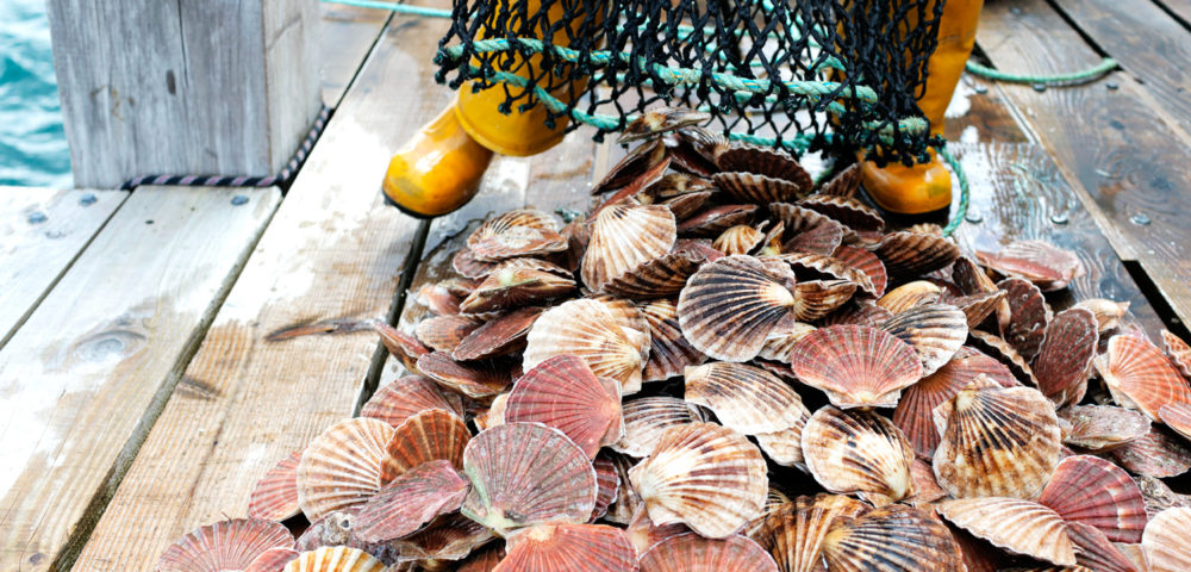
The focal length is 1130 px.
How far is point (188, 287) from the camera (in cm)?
129.5
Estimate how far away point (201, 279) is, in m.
1.309
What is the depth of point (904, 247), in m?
1.232
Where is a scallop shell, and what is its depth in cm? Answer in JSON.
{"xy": [1014, 527], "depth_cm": 92.7}
